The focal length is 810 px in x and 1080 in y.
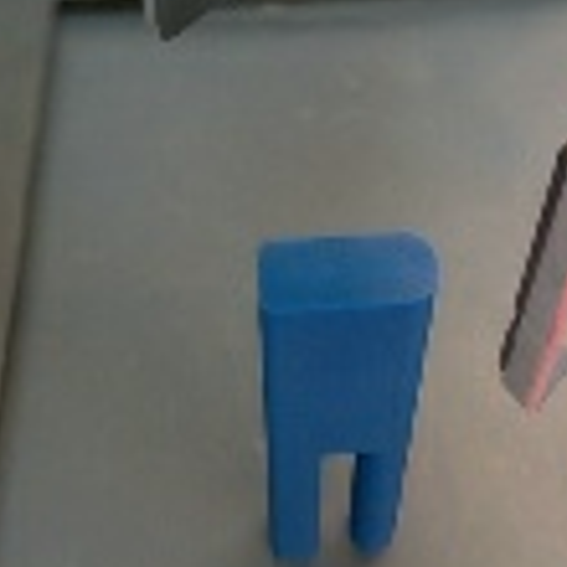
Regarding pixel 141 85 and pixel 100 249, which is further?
pixel 141 85

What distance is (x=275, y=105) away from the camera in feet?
1.14

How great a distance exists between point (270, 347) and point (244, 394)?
10.2 cm

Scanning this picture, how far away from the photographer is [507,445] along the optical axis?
0.27m

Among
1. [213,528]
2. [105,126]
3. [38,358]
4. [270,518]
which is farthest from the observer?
[105,126]

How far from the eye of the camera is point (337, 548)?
25.3 cm

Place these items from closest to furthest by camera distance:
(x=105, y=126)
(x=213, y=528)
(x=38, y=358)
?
(x=213, y=528) → (x=38, y=358) → (x=105, y=126)

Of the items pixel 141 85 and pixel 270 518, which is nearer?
pixel 270 518

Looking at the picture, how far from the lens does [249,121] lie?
1.123 feet

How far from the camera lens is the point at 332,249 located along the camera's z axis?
179 millimetres

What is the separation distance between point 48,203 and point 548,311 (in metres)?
0.24

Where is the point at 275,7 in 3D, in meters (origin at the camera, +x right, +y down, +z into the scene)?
(-0.003, -0.095, 0.376)

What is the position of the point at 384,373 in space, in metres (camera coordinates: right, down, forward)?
(0.024, 0.016, 0.189)

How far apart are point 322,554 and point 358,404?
7.1 centimetres

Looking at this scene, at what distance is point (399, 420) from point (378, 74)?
0.18 m

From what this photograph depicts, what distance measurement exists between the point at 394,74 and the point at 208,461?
16.0 cm

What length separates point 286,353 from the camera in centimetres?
18.1

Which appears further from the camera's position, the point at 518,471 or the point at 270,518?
the point at 518,471

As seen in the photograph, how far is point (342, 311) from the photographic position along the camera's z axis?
0.17 m

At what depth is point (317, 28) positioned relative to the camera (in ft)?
1.21

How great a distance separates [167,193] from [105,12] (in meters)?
0.09

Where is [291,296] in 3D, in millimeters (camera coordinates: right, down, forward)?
(2, 2, 174)

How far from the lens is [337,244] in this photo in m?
0.18
